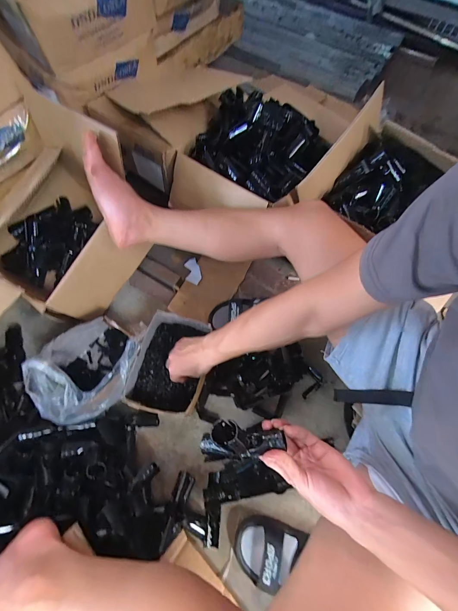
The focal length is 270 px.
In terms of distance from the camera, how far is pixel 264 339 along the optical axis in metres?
0.428

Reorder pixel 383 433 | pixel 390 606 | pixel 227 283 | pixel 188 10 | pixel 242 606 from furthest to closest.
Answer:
pixel 188 10 → pixel 227 283 → pixel 242 606 → pixel 383 433 → pixel 390 606

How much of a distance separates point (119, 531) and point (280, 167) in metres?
0.772

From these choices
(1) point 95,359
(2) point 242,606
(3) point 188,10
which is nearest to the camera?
(2) point 242,606

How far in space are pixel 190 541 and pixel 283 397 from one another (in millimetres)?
341

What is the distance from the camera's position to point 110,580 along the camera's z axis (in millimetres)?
388

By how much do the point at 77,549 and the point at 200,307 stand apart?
0.535 m

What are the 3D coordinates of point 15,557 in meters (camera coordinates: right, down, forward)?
(-0.317, 0.374, 0.404)

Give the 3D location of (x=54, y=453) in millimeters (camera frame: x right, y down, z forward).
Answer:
(-336, 285, 523)

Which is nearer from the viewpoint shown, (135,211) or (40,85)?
(135,211)

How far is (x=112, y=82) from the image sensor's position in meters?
0.778

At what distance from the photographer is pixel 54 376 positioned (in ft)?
1.786

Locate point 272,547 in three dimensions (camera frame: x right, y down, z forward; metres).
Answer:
(0.080, 0.448, 0.505)

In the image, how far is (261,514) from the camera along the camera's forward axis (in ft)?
1.872

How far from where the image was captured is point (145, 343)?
612mm

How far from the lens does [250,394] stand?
2.133 feet

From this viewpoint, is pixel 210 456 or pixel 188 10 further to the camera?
pixel 188 10

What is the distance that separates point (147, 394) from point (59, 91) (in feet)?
2.596

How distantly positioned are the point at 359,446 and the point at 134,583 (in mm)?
401

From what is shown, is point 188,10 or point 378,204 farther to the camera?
point 188,10

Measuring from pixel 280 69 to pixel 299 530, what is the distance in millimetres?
1706

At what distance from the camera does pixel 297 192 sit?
0.593 metres

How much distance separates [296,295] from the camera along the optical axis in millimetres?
383
